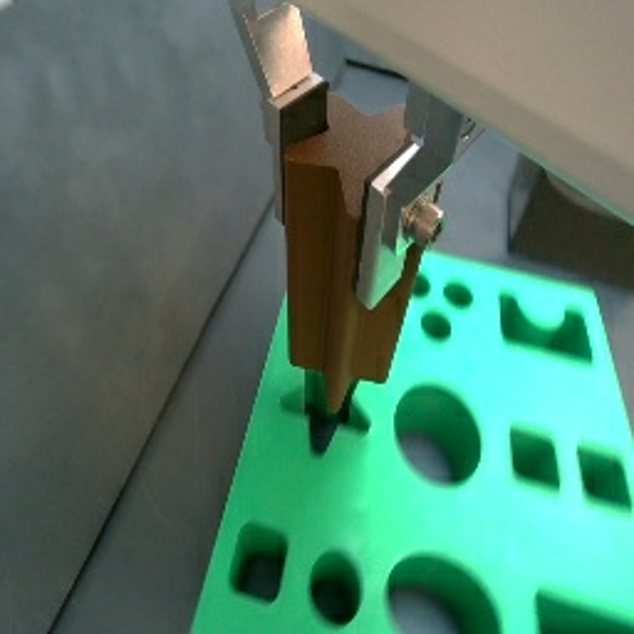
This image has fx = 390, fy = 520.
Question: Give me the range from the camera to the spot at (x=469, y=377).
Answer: 0.25 meters

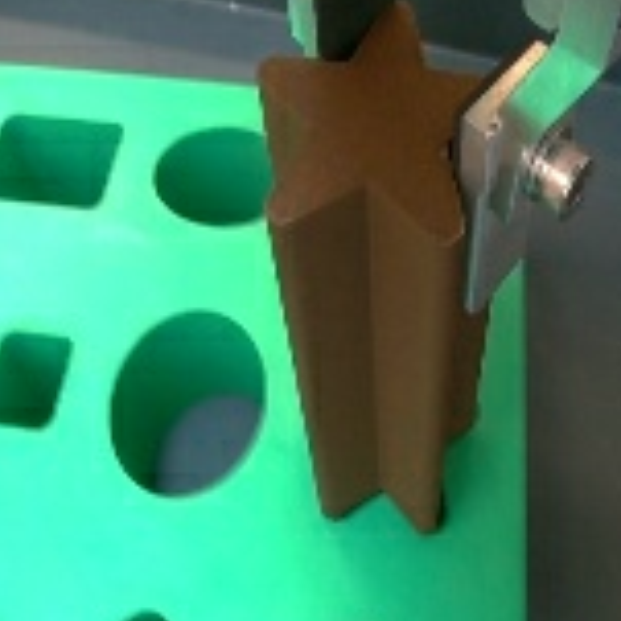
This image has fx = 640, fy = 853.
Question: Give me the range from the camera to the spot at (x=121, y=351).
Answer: 0.23 meters

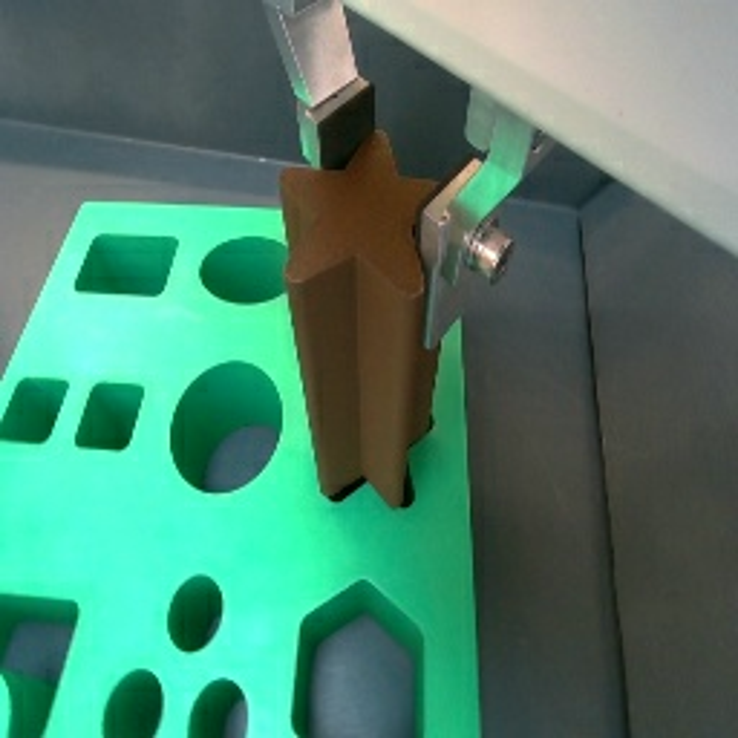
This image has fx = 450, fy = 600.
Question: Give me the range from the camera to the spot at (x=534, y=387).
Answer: 0.27 meters

